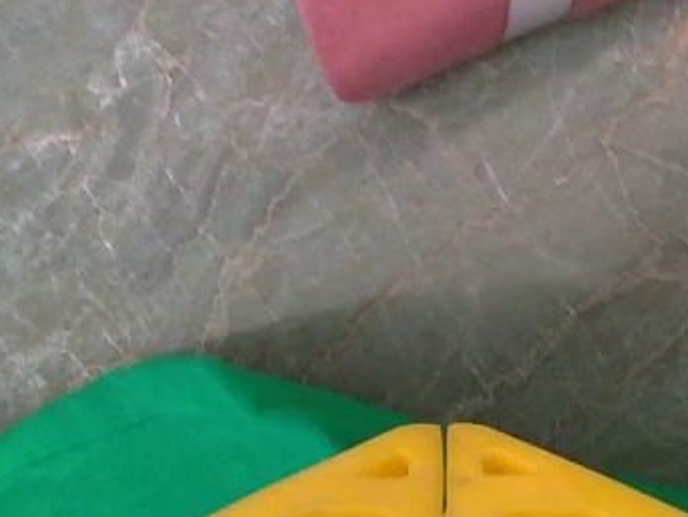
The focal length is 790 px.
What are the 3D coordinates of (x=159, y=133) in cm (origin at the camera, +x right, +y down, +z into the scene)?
(-4.7, -3.3, 21.0)

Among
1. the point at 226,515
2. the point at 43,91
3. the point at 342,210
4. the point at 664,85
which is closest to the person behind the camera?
the point at 226,515

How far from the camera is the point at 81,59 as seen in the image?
0.219m

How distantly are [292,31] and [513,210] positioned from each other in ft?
0.229

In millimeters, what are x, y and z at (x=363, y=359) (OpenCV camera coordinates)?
(5, 23, 190)

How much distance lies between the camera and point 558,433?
171mm

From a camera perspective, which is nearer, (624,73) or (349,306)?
(624,73)

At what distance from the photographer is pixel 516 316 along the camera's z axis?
0.172 meters

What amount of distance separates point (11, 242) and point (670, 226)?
0.589ft

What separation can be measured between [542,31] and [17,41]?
0.494 ft

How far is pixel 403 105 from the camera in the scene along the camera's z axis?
0.587 ft

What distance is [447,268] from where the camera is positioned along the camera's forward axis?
0.178m

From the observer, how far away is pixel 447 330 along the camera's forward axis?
7.08 inches

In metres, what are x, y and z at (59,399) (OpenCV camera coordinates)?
(-0.076, 0.037, 0.231)

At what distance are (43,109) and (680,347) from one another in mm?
178

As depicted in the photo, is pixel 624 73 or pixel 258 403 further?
pixel 258 403

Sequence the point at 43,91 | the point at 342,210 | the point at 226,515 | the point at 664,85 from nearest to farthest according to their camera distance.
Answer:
1. the point at 226,515
2. the point at 664,85
3. the point at 342,210
4. the point at 43,91

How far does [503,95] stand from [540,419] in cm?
7.1

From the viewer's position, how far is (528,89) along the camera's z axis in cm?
16.5

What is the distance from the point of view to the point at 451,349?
0.180 metres

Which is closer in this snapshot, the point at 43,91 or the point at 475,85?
the point at 475,85

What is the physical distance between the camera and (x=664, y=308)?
158mm

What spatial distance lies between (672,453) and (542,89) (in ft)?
0.266
